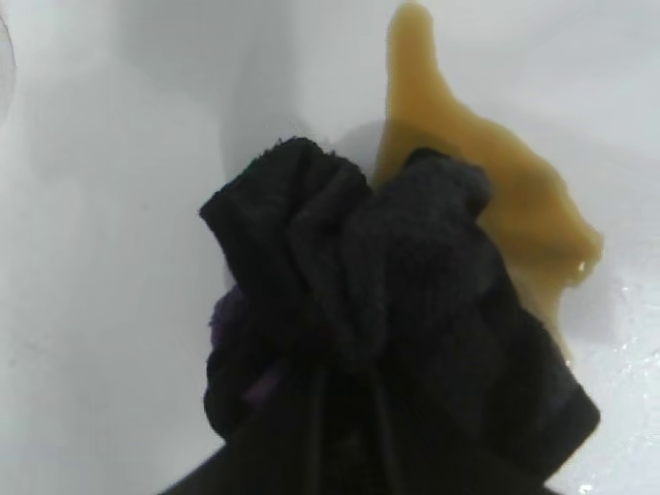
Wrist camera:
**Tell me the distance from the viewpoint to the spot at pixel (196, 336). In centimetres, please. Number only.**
16.3

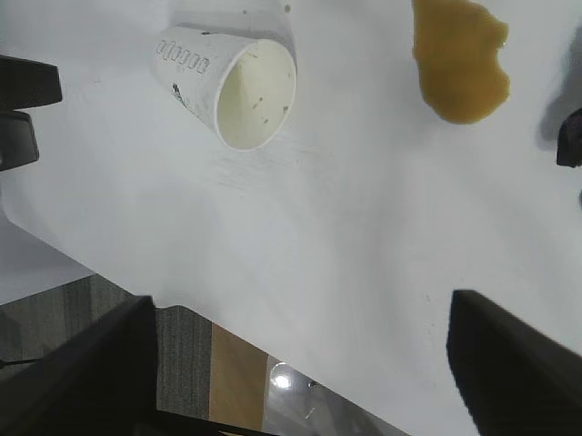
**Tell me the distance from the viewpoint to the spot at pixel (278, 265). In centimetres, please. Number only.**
42.0

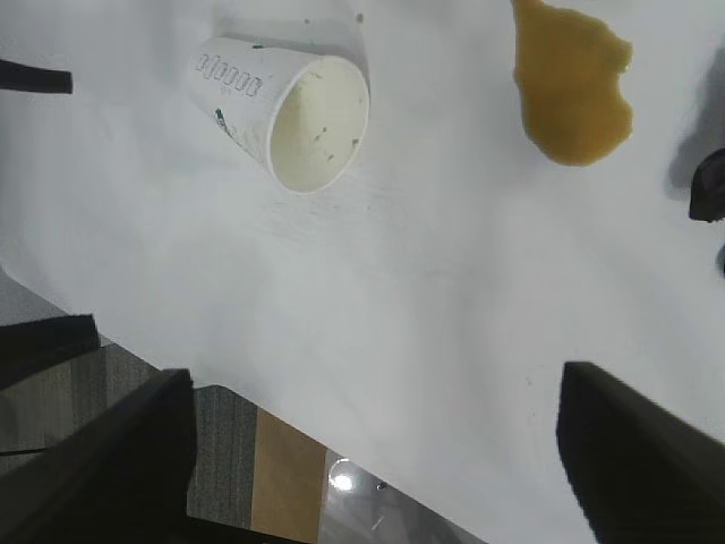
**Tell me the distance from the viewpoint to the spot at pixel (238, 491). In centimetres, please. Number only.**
166.3

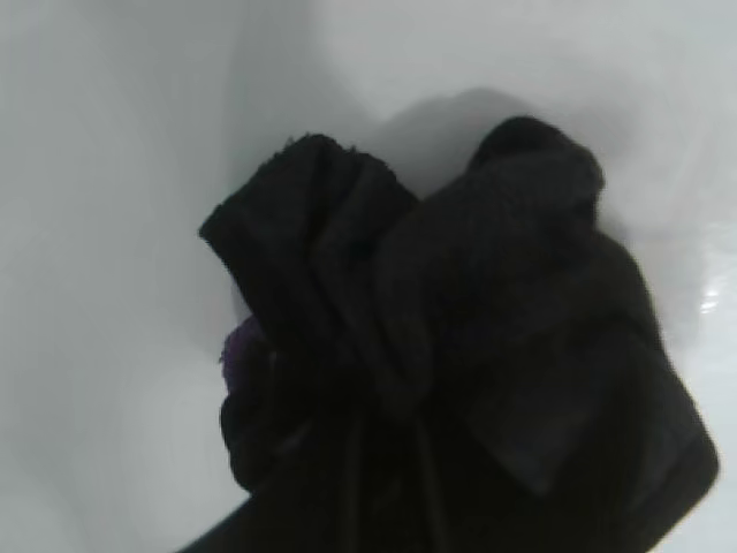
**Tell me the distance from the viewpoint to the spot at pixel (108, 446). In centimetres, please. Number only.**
18.1

